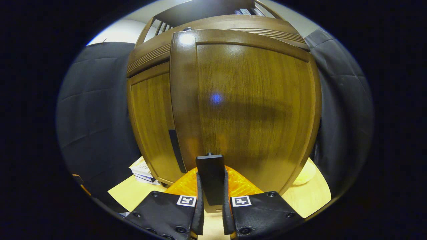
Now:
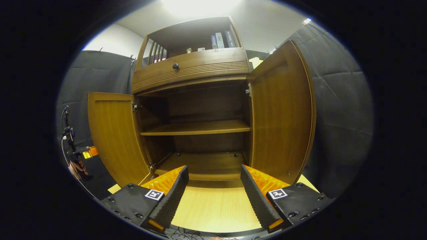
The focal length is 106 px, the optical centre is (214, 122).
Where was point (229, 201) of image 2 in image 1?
hidden
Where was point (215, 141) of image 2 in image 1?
hidden
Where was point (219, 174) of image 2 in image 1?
hidden
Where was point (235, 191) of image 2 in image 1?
hidden
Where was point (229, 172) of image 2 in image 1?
hidden
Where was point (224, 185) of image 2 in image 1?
hidden
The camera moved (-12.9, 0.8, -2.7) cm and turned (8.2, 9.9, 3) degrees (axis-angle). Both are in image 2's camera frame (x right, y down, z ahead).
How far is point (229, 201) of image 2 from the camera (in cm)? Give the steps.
Same point in image 1: hidden, so can't triangulate
Estimated depth ≈ 36.1 cm
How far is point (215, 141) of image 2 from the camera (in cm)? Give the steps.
Same point in image 1: hidden, so can't triangulate
Estimated depth ≈ 78.5 cm
